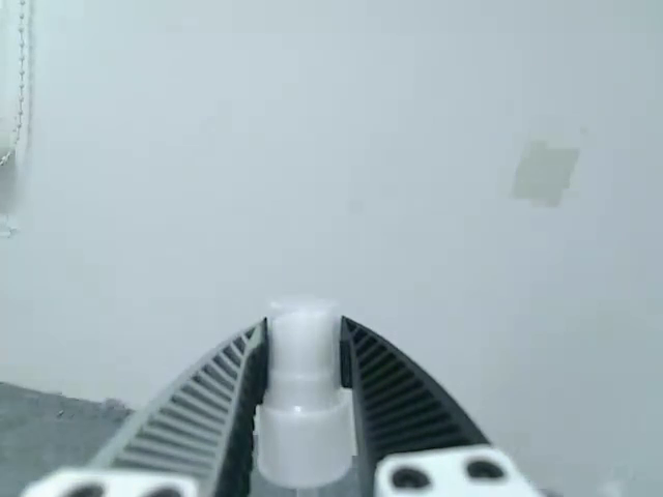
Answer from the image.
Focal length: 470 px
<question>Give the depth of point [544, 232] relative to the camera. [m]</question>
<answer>0.452 metres</answer>
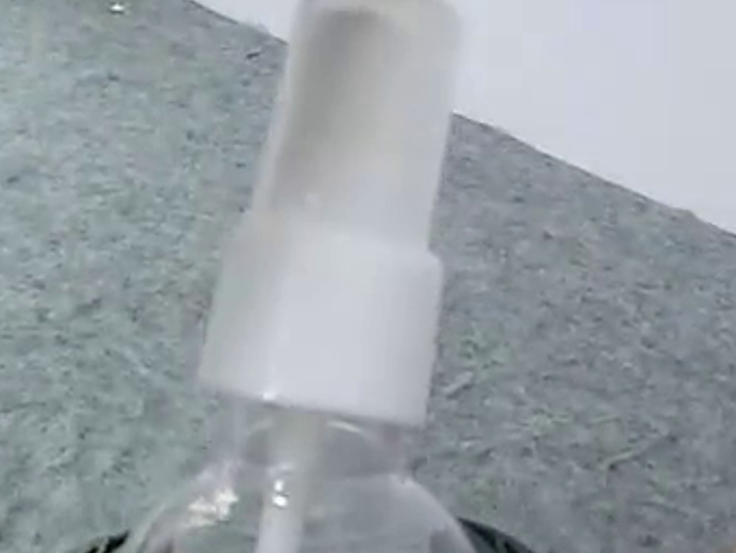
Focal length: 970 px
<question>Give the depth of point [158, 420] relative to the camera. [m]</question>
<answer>0.300 metres</answer>
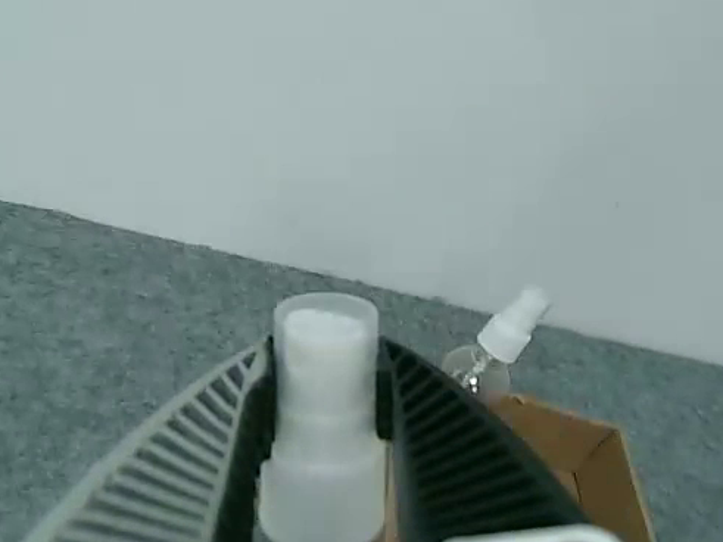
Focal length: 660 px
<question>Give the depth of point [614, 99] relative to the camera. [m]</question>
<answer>0.476 metres</answer>
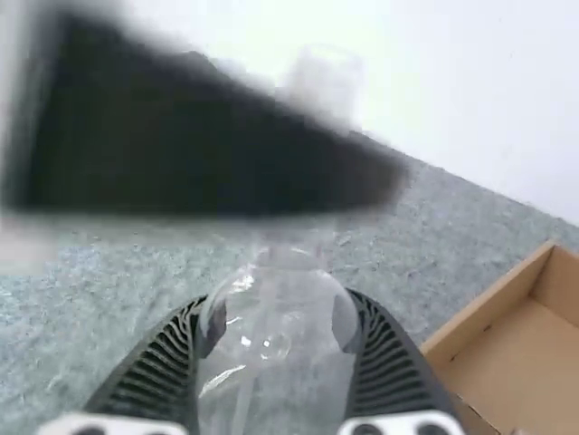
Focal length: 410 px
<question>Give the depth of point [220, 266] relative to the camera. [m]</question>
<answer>0.291 metres</answer>
